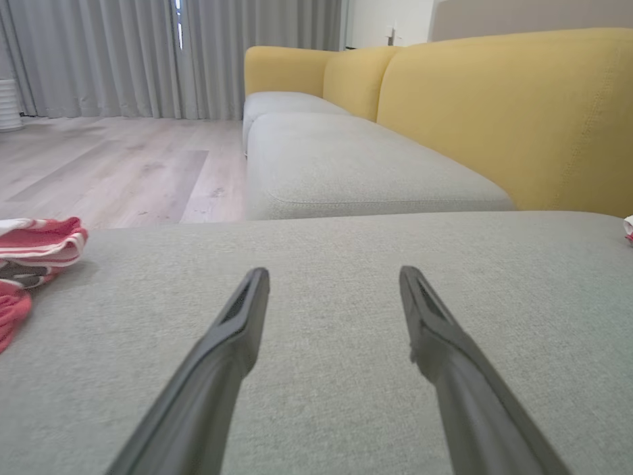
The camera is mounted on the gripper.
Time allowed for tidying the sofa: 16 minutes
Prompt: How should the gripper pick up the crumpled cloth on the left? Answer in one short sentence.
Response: Pinch a raised fold of the cloth gently and lift it slowly.

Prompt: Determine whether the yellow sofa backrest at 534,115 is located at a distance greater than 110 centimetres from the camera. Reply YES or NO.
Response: NO

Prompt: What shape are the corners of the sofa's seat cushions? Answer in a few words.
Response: Softly rounded

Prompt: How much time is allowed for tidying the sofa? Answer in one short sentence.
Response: The time allowed for tidying the sofa is 16 minutes.

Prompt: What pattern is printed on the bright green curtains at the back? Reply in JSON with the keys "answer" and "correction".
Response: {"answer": null, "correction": "The curtains are grey, not bright green, and they look plain."}

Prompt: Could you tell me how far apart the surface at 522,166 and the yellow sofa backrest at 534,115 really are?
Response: ~11.1 centimetres

